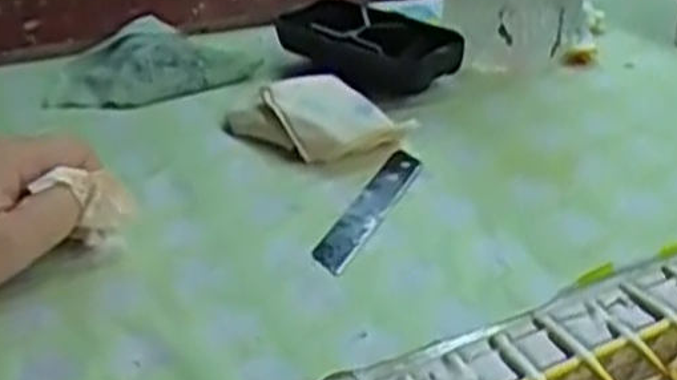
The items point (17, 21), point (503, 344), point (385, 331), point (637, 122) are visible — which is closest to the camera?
point (503, 344)

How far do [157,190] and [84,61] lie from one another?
5.61 inches

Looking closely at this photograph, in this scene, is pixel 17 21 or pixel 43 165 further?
pixel 17 21

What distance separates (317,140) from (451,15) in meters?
0.136

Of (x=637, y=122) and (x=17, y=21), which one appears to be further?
(x=17, y=21)

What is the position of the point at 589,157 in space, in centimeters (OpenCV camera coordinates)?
(11.9, -1.5, 47.1)

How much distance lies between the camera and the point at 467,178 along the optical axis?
460 mm

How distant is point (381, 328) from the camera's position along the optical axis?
14.26 inches

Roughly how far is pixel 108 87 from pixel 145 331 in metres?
0.219

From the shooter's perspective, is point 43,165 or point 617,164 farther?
point 617,164

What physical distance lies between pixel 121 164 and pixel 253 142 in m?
0.066

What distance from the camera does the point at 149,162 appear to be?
493 millimetres

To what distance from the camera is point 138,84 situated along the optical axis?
0.554 meters

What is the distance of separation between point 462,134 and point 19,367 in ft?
0.797

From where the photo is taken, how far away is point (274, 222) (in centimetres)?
43.0

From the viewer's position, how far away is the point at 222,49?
0.581 meters

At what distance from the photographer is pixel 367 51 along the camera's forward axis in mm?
529

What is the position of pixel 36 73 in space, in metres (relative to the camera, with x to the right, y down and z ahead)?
(-0.180, -0.069, 0.606)

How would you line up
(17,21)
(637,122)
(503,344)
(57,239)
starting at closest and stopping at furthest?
1. (503,344)
2. (57,239)
3. (637,122)
4. (17,21)

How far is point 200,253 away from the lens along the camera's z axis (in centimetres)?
40.7

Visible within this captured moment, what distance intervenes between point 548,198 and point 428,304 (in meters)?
0.100

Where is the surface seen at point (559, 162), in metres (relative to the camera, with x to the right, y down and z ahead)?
(0.103, -0.013, 0.467)

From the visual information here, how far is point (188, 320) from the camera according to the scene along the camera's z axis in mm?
373
